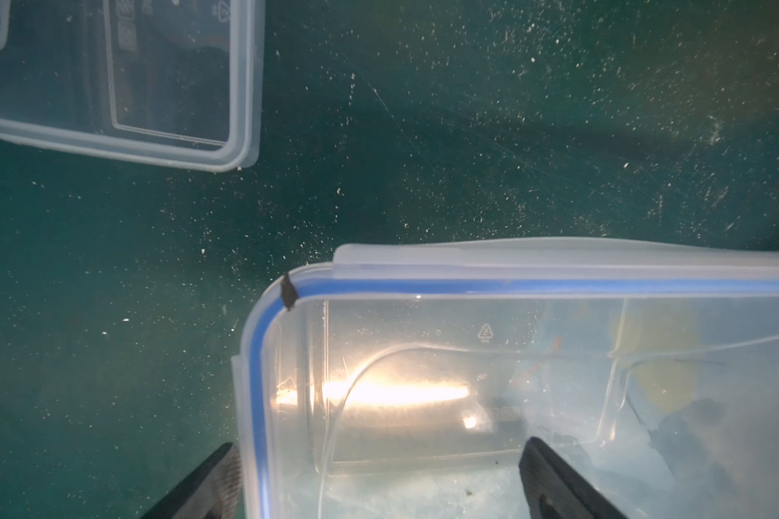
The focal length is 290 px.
* **gripper advance to level with the small lunch box at pixel (106, 80):** 9 cm.
* **Image-frame vertical shift to point the jaws at the small lunch box at pixel (106, 80):** Up.
* **the small lunch box at pixel (106, 80) lateral displacement from the jaws:** Left by 12 cm.
